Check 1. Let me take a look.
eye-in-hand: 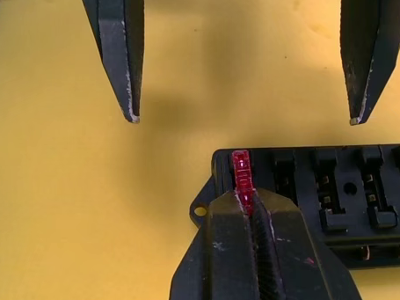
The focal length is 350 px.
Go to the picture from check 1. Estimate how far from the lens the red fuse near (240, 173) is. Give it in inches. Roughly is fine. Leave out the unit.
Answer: 4
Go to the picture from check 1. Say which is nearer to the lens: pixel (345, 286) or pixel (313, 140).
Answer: pixel (345, 286)
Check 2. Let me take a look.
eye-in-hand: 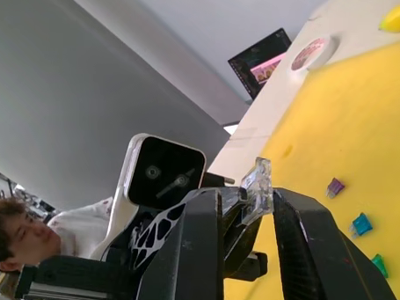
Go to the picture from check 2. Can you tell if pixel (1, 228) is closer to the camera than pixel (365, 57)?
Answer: No
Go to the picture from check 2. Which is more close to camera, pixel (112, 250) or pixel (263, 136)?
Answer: pixel (112, 250)
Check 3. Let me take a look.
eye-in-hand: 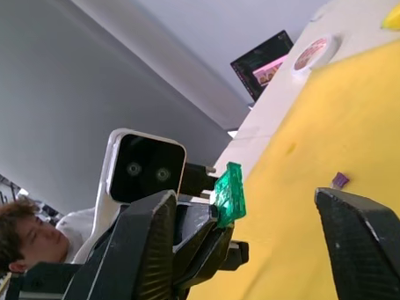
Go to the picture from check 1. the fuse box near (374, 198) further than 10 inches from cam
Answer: No
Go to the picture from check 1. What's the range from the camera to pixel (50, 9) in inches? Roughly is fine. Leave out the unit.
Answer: 7
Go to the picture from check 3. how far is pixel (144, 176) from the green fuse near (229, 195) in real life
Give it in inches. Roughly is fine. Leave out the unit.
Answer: 4
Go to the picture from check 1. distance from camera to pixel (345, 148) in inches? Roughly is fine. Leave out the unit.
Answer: 5
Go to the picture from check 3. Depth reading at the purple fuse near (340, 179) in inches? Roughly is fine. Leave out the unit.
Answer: 13
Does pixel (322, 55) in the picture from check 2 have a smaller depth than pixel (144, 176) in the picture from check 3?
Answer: No
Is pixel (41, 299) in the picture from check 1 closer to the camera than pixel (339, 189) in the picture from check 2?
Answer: Yes
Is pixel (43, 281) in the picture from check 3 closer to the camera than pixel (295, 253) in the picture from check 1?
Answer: No
